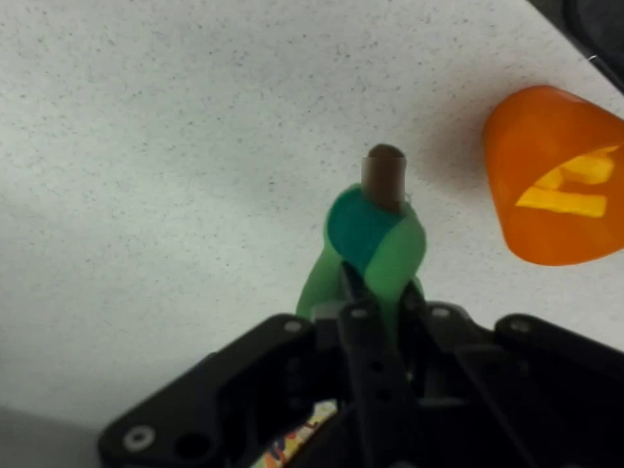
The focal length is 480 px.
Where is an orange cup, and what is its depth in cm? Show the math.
Location: (545, 129)
Edge pixels: (523, 259), (609, 113)
Span in pixels = √((609 - 523)² + (259 - 113)²) = 169 px
Actual span ≈ 8.0 cm
Distance from the camera = focal length × actual span / span in pixels = 480 × 8.0 / 169 = 22.7 cm
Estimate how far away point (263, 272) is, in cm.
37.1
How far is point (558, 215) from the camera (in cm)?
26.1
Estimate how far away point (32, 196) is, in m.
0.32
